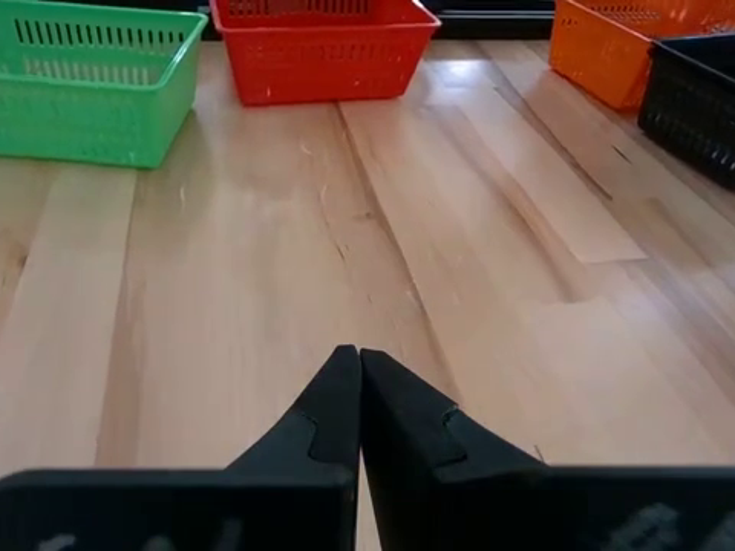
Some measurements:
Which is closer: point (40, 274), point (71, 360)? Answer in a sentence.
Answer:
Point (71, 360) is in front.
Which is farther from the spot the photo was taken from, point (680, 348) or point (625, 201)? Tell me briefly.
Answer:
Point (625, 201), by depth.
Is point (339, 332) nearer the camera than point (542, 290) is?
Answer:
Yes.
